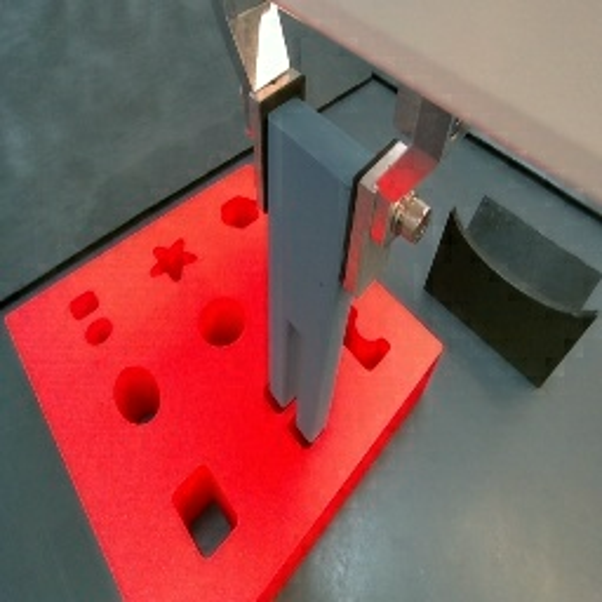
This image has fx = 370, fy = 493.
I need to know if the spot at pixel (283, 57) is closer than 9.5 centimetres to the camera. Reply YES or NO. NO
What's the distance from my viewpoint to the spot at pixel (593, 370)? 32.8 centimetres
closer to camera: the spot at pixel (455, 151) or the spot at pixel (600, 400)? the spot at pixel (600, 400)
